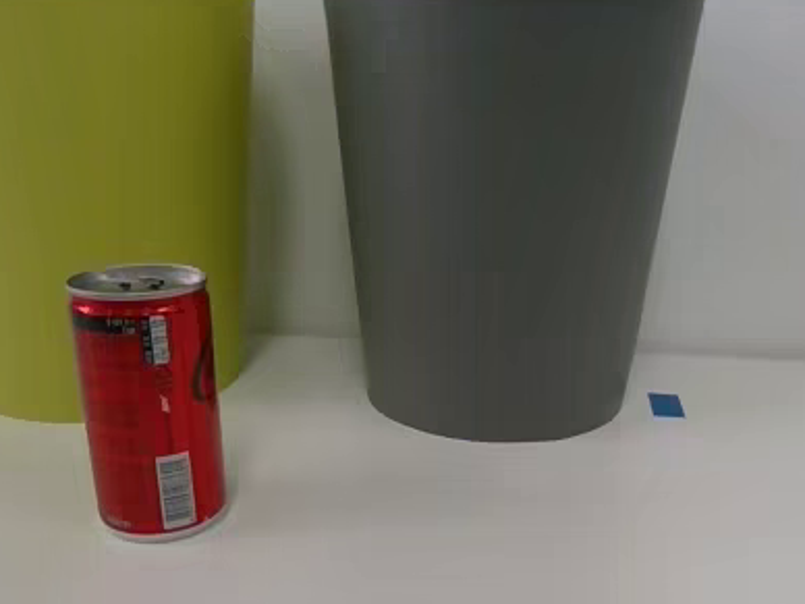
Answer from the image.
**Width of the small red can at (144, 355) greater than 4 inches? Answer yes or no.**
No.

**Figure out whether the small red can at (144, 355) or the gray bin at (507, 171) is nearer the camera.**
small red can

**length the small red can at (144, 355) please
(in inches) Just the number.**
4.4

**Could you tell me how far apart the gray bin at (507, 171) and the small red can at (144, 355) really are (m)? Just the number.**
0.180

